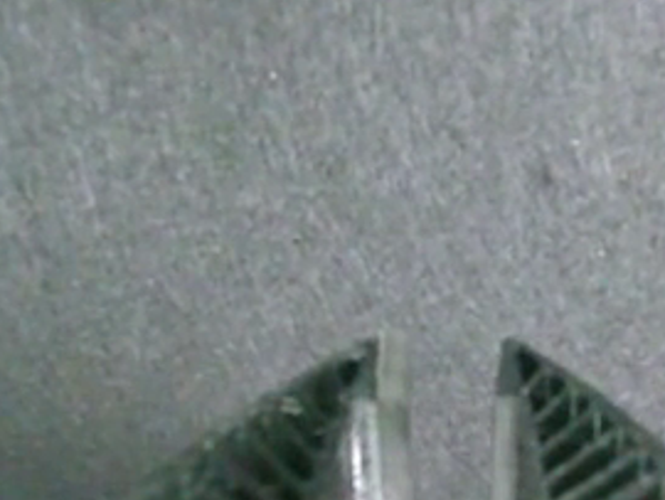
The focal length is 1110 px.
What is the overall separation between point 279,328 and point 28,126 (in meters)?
0.051

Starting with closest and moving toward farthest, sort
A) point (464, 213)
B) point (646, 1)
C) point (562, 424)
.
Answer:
1. point (562, 424)
2. point (646, 1)
3. point (464, 213)

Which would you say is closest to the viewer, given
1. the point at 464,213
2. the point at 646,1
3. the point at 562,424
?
the point at 562,424

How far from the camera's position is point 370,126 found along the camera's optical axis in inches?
6.76

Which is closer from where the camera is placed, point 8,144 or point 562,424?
point 562,424

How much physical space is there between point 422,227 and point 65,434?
7.8cm

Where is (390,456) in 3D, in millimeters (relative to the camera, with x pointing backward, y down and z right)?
(-126, 23, 7)

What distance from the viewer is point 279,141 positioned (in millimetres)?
175

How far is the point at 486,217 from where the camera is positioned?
177 mm

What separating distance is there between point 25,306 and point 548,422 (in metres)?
0.111

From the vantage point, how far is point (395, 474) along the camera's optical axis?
0.419 feet

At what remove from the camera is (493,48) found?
163 mm

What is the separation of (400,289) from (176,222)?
0.124 ft

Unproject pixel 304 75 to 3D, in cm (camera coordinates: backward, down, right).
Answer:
(-16.8, -2.6, -0.4)

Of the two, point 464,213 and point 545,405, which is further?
point 464,213

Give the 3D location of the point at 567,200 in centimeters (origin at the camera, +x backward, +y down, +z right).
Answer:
(-17.4, -0.8, 3.7)

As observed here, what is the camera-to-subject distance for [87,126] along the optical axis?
17.7 centimetres

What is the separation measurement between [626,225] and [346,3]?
5.7cm

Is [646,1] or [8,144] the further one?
[8,144]

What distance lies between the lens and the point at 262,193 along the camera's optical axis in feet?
0.589

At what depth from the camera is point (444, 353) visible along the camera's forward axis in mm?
192

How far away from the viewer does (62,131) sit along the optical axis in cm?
17.8
